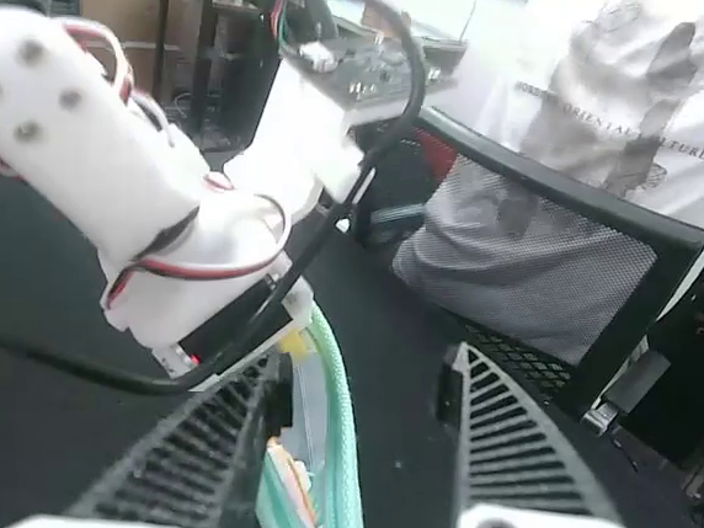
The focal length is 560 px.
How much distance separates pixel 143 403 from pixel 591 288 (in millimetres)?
466

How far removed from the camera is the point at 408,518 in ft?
1.216

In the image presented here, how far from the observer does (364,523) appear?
359mm

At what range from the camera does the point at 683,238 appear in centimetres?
50.8

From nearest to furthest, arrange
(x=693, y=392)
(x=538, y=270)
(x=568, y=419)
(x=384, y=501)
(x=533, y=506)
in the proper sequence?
1. (x=533, y=506)
2. (x=384, y=501)
3. (x=568, y=419)
4. (x=538, y=270)
5. (x=693, y=392)

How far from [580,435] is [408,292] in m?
0.197

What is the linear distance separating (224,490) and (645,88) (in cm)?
58.9

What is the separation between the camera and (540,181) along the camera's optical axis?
0.544 m

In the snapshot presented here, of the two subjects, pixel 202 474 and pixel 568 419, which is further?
pixel 568 419

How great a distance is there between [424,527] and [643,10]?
509mm

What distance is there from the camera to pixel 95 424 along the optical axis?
360 mm

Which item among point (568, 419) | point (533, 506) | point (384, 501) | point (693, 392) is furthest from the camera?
point (693, 392)

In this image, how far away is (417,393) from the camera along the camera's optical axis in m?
0.461

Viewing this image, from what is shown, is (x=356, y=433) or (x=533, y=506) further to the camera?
(x=356, y=433)

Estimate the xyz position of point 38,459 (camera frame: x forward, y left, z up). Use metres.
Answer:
(0.332, 0.188, -0.118)

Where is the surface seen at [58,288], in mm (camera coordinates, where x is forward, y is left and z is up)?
(441, 234, -20)

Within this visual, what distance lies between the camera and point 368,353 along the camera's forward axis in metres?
0.480

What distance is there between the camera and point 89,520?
2.99 inches

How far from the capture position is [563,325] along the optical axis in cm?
65.0

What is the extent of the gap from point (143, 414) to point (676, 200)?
0.517 metres

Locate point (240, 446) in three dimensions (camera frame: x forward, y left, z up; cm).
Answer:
(9.6, 1.9, -3.1)

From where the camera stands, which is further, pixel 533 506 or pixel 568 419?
pixel 568 419
